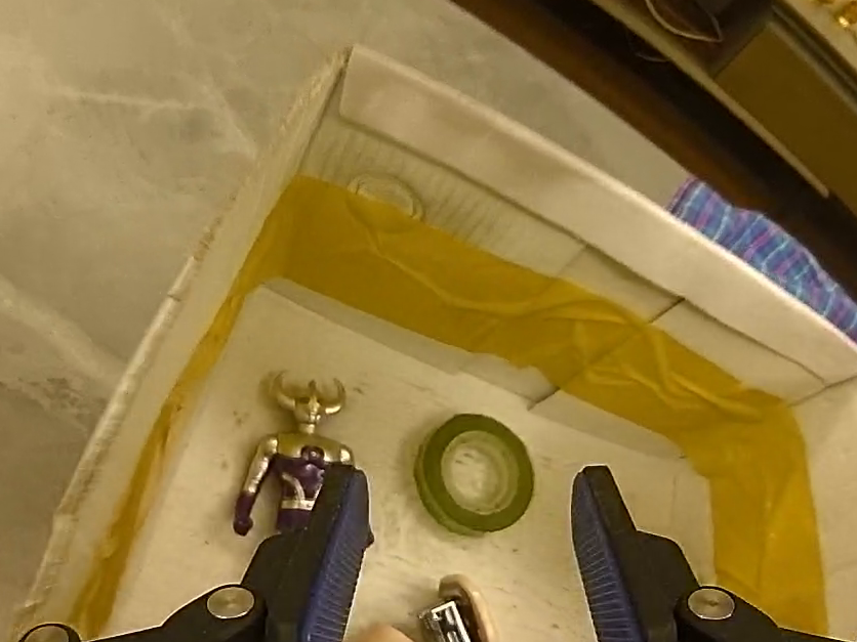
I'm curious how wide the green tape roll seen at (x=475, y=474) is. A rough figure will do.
roughly 5 cm
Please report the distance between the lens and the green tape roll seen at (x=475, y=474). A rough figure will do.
roughly 25 cm
